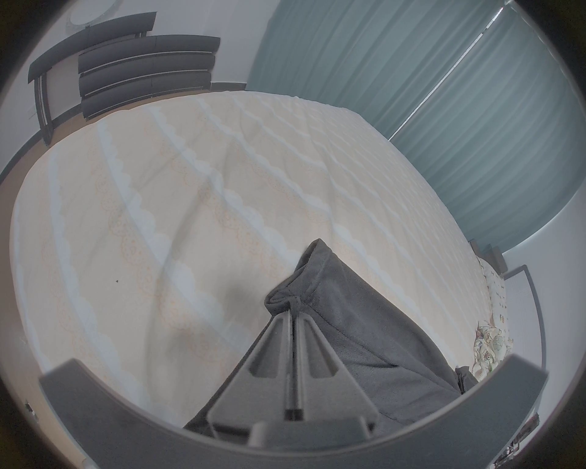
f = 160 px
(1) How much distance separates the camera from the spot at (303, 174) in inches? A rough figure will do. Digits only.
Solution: 9
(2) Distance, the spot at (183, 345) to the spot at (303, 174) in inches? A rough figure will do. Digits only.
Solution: 9
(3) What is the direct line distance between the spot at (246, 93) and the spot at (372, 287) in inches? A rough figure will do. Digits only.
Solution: 18
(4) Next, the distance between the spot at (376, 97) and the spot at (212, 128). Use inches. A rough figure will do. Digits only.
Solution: 59
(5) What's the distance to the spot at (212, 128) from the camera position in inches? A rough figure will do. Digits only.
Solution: 7
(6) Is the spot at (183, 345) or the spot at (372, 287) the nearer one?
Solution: spot at (183, 345)
